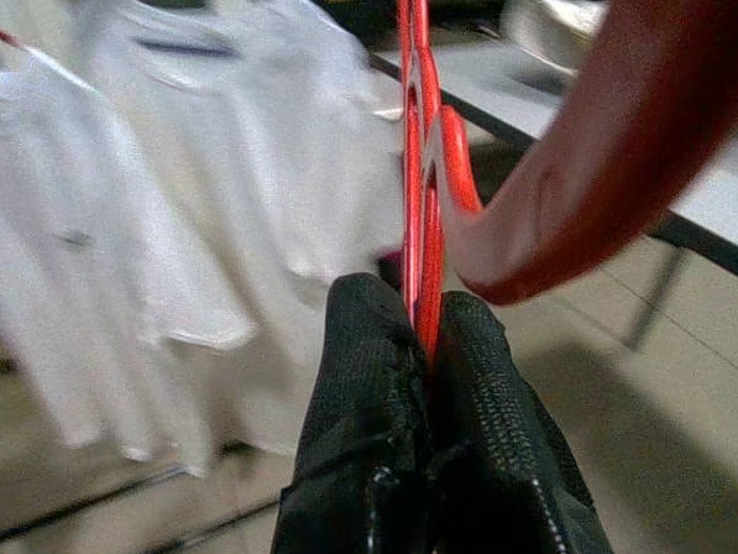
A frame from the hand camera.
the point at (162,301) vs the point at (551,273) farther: the point at (162,301)
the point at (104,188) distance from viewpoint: 45 cm
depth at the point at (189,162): 56 cm
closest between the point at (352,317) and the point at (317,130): the point at (352,317)
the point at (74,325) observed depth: 57 cm
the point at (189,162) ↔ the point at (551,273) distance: 56 cm
